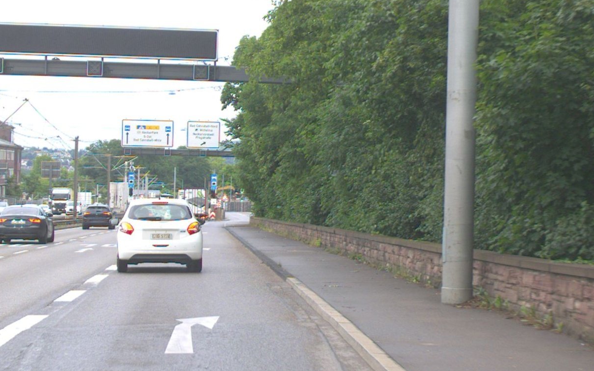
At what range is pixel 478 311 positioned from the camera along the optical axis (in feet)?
65.0

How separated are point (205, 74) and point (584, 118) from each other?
34.3 m

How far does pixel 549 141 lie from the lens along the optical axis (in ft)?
66.1

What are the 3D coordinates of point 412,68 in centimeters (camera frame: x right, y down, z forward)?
(185, -186, 2697)

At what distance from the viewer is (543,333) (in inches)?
652

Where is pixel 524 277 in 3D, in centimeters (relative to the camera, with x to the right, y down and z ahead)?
(259, 105, 1931)

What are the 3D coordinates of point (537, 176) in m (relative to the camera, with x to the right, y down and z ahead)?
(3.00, -0.11, 21.18)

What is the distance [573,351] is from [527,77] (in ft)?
17.8

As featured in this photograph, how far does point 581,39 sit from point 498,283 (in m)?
3.28

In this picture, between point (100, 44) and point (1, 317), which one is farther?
point (100, 44)

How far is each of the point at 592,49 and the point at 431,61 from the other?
19.2ft

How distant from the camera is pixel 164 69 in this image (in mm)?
54058

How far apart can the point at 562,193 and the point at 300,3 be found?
2269cm

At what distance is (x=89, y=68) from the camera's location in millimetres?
53995

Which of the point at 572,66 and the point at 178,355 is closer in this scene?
the point at 178,355

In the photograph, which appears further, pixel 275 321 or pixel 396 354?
pixel 275 321

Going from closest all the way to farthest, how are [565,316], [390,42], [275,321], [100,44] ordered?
1. [565,316]
2. [275,321]
3. [390,42]
4. [100,44]

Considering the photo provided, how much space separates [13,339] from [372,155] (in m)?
26.8

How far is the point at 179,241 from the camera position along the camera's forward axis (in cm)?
3208

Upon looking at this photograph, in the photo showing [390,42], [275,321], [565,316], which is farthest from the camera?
[390,42]

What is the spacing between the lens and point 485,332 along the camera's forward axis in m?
16.6

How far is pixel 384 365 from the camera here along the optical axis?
540 inches

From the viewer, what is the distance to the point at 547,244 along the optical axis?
69.0 ft
